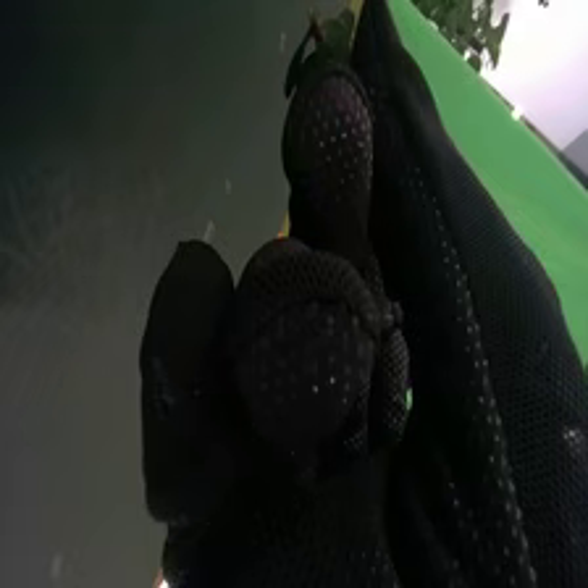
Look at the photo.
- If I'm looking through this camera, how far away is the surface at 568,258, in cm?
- Approximately 94.0 cm
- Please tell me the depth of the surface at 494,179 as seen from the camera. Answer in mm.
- Approximately 974 mm
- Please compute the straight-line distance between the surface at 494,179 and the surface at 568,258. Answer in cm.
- Approximately 26.2 cm
